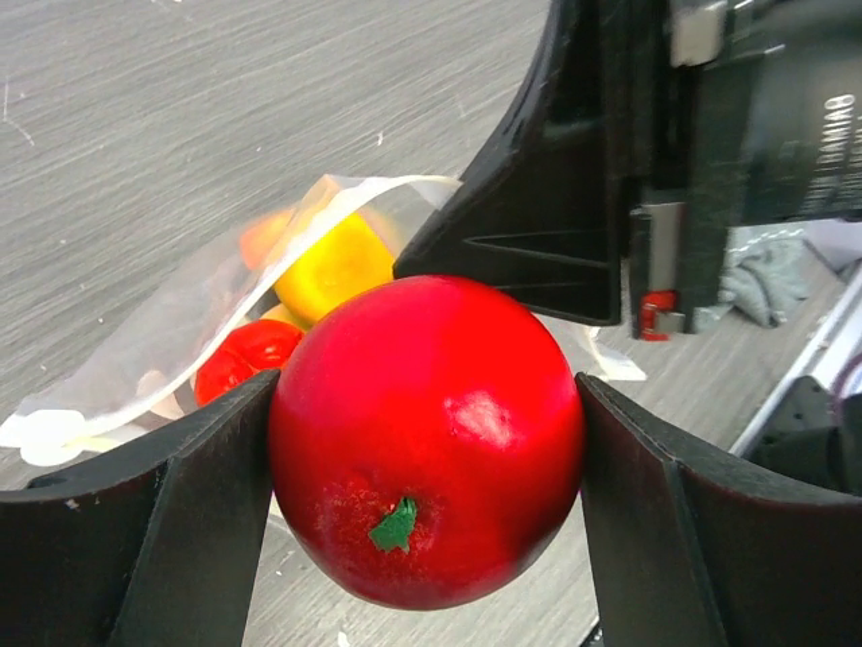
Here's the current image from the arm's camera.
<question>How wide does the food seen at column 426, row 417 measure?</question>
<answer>Around 7.0 cm across.</answer>
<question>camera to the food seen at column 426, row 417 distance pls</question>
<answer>Its depth is about 10.1 cm.</answer>
